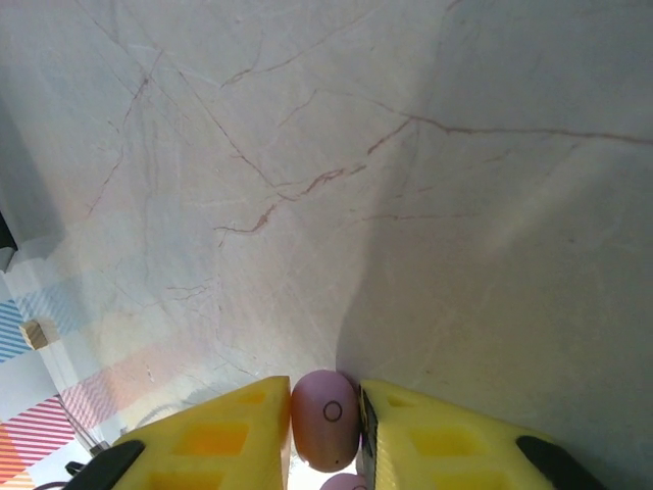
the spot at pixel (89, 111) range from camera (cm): 14.4
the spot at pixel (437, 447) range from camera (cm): 7.0
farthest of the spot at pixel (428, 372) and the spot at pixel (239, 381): spot at pixel (239, 381)
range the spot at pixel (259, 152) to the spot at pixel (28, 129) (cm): 18.9
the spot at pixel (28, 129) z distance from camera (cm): 20.7
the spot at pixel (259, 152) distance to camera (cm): 8.7
